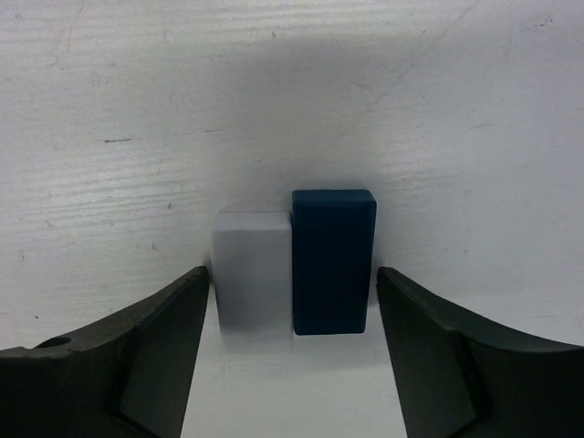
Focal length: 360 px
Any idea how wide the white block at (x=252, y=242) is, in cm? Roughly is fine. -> It's about 3 cm across.
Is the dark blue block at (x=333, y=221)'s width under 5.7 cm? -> yes
